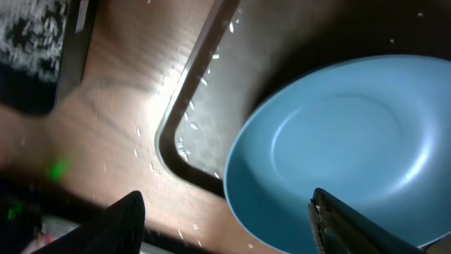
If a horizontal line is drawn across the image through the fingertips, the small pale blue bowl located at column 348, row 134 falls above it.
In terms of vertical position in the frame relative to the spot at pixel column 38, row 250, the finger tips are further up.
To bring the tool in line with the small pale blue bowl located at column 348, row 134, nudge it right.
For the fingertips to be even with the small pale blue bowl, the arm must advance 114 mm.
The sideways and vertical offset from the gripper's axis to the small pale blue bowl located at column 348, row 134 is 113 mm right and 22 mm down.
